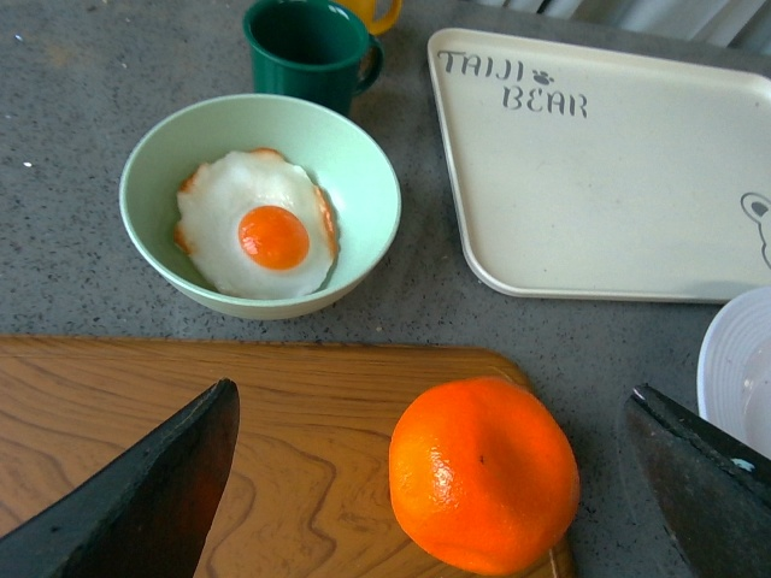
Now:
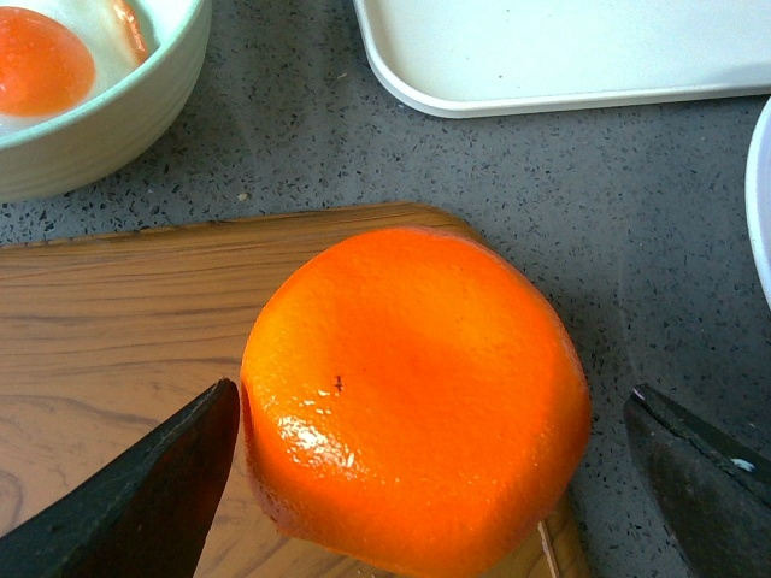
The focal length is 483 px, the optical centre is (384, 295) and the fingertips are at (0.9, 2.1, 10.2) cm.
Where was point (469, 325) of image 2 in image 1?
[534, 442]
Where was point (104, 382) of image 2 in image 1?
[302, 434]
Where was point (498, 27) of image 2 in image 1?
[546, 237]
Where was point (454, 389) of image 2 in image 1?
[529, 473]
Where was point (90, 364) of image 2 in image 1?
[295, 421]
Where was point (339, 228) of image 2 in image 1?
[442, 359]
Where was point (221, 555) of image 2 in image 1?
[361, 551]
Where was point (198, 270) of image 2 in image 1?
[358, 374]
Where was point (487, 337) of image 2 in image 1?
[542, 450]
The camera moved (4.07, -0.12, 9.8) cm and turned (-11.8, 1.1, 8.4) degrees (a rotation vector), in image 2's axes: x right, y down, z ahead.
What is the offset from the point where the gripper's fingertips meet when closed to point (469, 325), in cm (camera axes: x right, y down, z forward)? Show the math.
In image 1: (534, 442)
Lens distortion: small
With the camera's turn undone = (534, 442) rotated by (11.8, -1.1, -8.4) degrees = (531, 317)
Disparity in x = 531 - 469 = 62 px
Pixels from centre = 531 - 384 = 147 px
Depth = (focal length * move right - pixels from centre * move ahead) / disparity = (483 * 4.07 - 147 * 9.8) / 62 = (1965.81 - 1440.6) / 62 = 525.21 / 62 = 8.5 cm
Right of the camera = (x - centre x) * depth / focal length = (469 - 384) * 8.5 / 483 = 1.5 cm
Down from the camera = (y - centre y) * depth / focal length = (325 - 295) * 8.5 / 483 = 0.5 cm
Offset = (right, down, depth) - fingertips = (1.5, 0.5, 8.5) - (0.9, 2.1, 10.2) = (0.6, -1.6, -1.7) cm
Between the fingers? no
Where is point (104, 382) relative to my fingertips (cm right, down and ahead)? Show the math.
In image 1: (302, 434)
Lens distortion: small
With the camera's turn undone = (302, 434) rotated by (11.8, -1.1, -8.4) degrees = (309, 342)
Disparity in x = 309 - 104 = 205 px
Pixels from centre = 309 - 384 = -75 px
Depth = (focal length * move right - pixels from centre * move ahead) / disparity = (483 * 4.07 - (-75) * 9.8) / 205 = (1965.81 - (-735)) / 205 = 2700.81 / 205 = 13.2 cm
Right of the camera = (x - centre x) * depth / focal length = (104 - 384) * 13.2 / 483 = -7.7 cm
Down from the camera = (y - centre y) * depth / focal length = (382 - 295) * 13.2 / 483 = 2.4 cm
Offset = (right, down, depth) - fingertips = (-7.7, 2.4, 13.2) - (0.9, 2.1, 10.2) = (-8.6, 0.3, 3.0) cm
Between the fingers? no
